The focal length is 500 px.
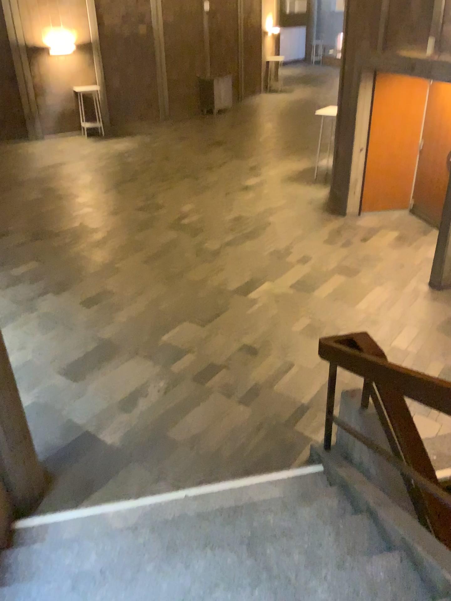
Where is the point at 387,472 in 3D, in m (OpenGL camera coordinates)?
(0.98, -1.07, -3.00)

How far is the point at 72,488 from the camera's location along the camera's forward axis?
327 cm

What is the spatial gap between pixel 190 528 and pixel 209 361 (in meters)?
1.96

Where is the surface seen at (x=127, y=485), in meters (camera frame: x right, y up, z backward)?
(-0.65, -1.27, -3.31)

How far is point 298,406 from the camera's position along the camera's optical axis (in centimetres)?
401

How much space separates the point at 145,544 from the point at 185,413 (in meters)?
1.41

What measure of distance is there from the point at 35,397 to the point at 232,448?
1.74 metres

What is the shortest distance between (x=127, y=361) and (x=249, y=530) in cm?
229

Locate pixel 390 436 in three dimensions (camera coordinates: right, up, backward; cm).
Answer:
(100, -86, -302)

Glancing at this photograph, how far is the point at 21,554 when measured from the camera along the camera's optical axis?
2695 mm

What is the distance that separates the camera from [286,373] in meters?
4.39

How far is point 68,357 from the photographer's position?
183 inches

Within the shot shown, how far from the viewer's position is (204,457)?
3547 mm

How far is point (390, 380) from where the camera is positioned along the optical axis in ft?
7.34

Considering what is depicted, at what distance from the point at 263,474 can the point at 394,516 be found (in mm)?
1096

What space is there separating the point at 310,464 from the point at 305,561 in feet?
3.68

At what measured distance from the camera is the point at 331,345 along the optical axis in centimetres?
308

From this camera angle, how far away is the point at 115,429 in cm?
382
